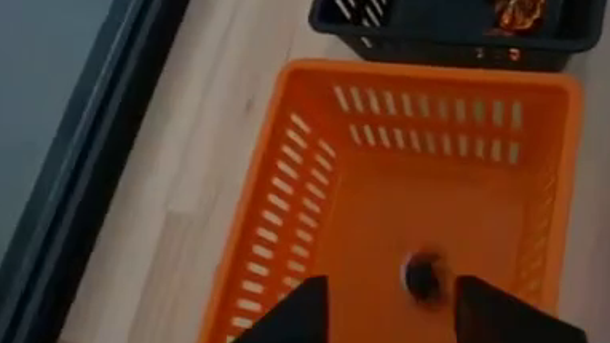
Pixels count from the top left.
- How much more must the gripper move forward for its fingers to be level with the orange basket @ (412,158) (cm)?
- 13.8 cm
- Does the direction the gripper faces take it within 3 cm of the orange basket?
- Yes
